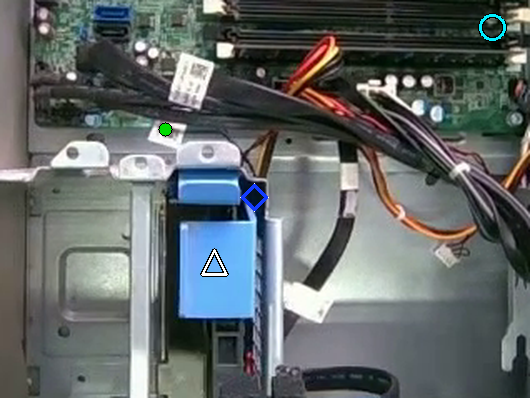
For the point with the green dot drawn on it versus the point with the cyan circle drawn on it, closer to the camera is the point with the green dot drawn on it.
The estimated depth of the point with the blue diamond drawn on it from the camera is 192 millimeters.
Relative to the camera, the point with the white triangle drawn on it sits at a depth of 180 millimeters.
